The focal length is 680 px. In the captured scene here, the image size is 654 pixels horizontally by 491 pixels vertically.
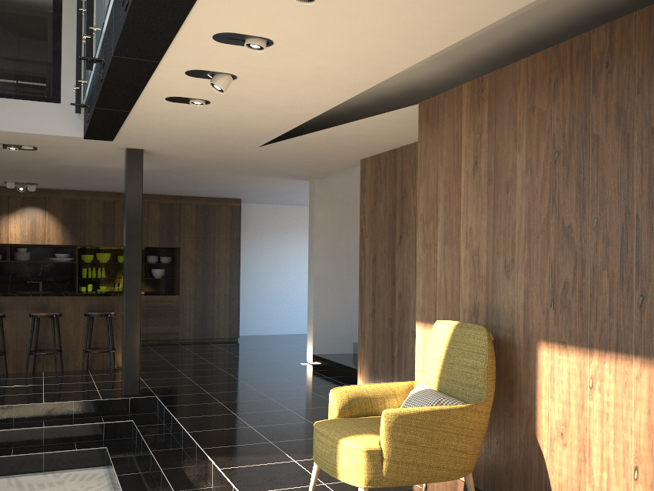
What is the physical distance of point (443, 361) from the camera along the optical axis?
4.24 meters

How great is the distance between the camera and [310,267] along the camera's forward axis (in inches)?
394

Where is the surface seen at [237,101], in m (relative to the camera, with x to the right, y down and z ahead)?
(-0.69, -1.11, 5.27)

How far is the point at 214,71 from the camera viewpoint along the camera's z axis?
14.7 feet

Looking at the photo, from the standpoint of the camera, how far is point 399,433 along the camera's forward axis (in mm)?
3626

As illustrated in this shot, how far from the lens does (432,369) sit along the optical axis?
4.35 metres

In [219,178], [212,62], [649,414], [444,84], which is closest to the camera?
[649,414]

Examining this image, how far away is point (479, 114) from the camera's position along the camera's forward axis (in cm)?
451

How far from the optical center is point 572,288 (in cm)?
367

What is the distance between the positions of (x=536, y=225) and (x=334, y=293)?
6.18 m

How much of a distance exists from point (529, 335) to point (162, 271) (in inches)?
388

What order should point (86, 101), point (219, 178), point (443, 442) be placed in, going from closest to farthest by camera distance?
point (443, 442), point (86, 101), point (219, 178)

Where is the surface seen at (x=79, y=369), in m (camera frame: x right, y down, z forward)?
(-3.31, 1.65, 9.08)

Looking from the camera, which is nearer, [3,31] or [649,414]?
[649,414]

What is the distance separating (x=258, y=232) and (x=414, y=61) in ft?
33.0

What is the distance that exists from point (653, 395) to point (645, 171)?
3.46 feet

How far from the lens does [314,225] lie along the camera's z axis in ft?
32.6

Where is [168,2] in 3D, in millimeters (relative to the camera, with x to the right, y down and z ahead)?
(-753, -1152, 3267)

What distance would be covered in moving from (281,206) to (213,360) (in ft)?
15.8

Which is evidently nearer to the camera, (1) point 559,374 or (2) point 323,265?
(1) point 559,374

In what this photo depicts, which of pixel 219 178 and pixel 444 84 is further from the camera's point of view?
pixel 219 178

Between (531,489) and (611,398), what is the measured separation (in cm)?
87

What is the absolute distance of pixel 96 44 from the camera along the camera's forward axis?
4.59 meters
